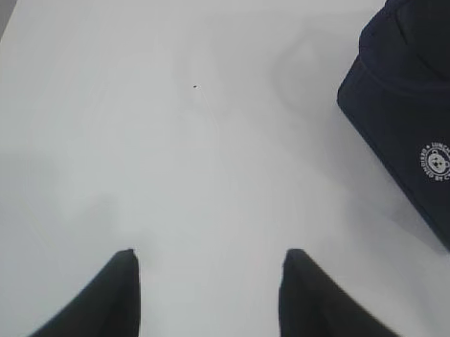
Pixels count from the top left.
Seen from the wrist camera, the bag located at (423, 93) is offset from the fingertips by 15.9 centimeters to the right.
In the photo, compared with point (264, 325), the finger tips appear higher.
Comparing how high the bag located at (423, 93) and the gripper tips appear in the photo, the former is higher.
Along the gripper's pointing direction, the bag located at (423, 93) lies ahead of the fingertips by 24.3 centimeters.
